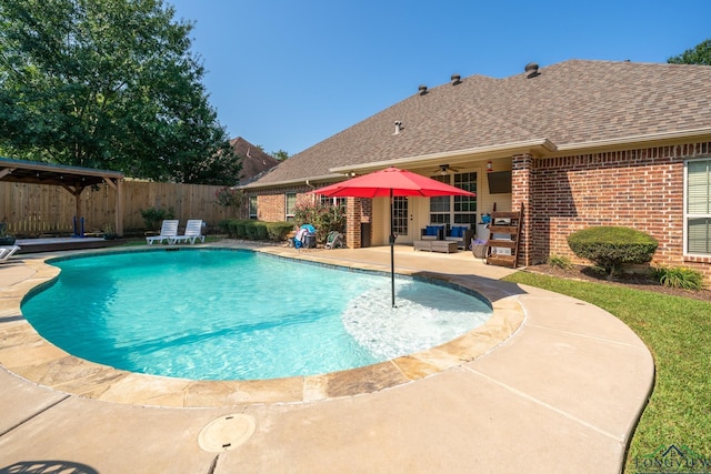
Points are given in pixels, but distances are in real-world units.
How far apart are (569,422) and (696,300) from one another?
5292 millimetres

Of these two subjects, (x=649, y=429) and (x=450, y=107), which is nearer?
(x=649, y=429)

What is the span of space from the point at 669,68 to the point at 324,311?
11556mm

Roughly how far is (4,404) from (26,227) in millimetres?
16448

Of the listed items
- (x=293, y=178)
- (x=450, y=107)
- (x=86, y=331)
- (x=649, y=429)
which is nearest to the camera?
(x=649, y=429)

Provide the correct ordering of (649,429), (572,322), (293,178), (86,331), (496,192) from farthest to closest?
(293,178) > (496,192) > (86,331) > (572,322) > (649,429)

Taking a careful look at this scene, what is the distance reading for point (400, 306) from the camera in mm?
5609

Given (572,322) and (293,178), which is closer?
(572,322)

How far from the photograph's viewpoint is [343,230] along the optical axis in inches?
525

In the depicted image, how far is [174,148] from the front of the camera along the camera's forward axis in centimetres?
1944

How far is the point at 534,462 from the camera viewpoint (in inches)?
68.2

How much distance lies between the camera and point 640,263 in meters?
6.77

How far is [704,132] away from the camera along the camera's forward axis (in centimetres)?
590

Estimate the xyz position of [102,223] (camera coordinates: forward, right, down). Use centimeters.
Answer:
(1558, -1231, -65)

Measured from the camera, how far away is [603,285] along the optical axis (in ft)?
20.3

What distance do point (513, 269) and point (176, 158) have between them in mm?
19561

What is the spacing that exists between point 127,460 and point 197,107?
76.8 feet

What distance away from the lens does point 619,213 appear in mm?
7312

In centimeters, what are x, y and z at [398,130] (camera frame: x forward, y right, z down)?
(1311, 175, -437)

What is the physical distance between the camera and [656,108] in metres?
7.38

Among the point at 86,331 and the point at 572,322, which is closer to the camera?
the point at 572,322

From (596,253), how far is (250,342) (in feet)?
22.0

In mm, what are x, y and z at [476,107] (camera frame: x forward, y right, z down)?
(11703, 4410, -4755)
